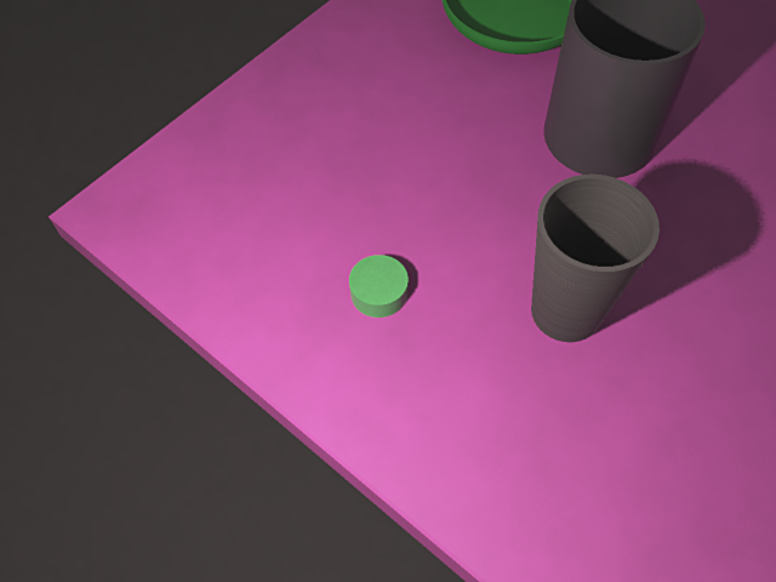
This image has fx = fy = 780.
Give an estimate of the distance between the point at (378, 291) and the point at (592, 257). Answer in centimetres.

13.8

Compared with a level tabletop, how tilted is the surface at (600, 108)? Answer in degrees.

90

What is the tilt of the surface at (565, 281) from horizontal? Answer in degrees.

84

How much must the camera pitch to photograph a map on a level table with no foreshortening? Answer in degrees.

31

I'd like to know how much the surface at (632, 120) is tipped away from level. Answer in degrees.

90

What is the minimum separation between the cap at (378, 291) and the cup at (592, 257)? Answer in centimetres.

8.1

